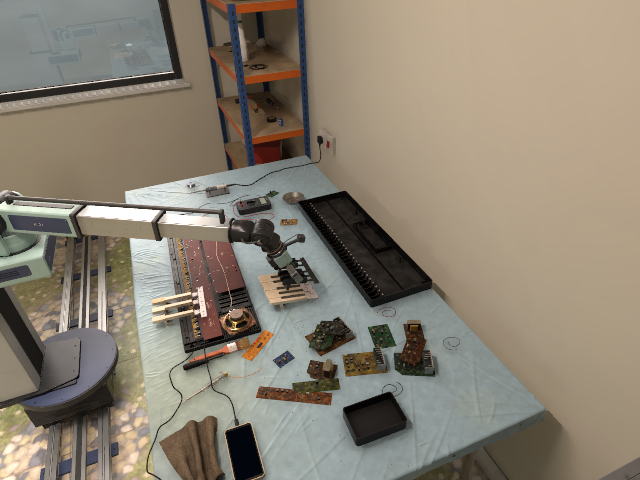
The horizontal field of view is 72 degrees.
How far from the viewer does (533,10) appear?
1.060 m

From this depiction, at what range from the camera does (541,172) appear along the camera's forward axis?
45.52 inches

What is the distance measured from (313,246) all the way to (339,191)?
496 millimetres

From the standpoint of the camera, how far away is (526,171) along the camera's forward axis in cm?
120.3

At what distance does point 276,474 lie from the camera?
3.645ft

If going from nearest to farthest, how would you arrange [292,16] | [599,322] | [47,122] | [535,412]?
[599,322], [535,412], [292,16], [47,122]

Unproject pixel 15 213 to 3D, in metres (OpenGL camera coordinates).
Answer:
(-1.015, 0.088, -1.478)

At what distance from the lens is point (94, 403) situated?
6.421 feet

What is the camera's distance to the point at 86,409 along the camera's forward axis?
1959mm

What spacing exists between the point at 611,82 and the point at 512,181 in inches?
14.77

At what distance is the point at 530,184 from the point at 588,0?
44.4cm

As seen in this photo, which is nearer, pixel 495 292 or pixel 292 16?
pixel 495 292

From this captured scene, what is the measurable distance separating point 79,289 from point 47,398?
1.057m

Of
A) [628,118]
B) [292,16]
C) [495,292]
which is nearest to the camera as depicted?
[628,118]

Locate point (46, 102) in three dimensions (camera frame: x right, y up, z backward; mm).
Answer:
(-1763, 886, -2858)

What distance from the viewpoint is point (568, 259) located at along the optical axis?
3.753 ft

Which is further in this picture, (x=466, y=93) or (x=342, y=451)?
(x=466, y=93)

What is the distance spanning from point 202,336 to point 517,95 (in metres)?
1.190

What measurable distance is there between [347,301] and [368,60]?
1.009 m

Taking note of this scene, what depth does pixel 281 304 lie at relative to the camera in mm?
1575

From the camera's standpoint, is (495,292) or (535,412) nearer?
(535,412)

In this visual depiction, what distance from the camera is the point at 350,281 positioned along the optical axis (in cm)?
170.6

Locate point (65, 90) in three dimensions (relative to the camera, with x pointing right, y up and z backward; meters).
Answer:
(-1.705, 1.002, -2.970)
